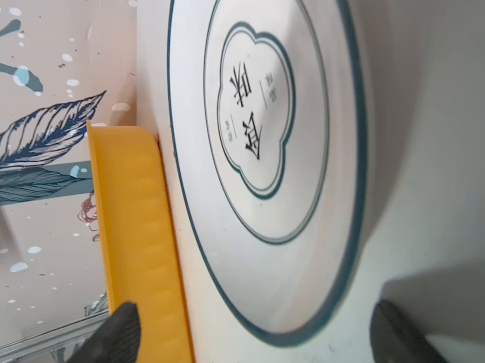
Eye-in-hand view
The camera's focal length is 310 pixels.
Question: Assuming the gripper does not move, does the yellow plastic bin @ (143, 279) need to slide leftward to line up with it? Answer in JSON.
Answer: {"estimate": false}

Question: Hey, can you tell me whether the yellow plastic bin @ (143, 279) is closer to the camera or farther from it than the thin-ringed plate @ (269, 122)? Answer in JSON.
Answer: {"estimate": "farther"}

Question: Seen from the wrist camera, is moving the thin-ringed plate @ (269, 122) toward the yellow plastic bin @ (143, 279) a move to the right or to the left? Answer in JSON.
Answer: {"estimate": "left"}

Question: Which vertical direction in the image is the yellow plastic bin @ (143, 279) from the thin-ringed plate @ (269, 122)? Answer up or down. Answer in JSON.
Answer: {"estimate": "down"}

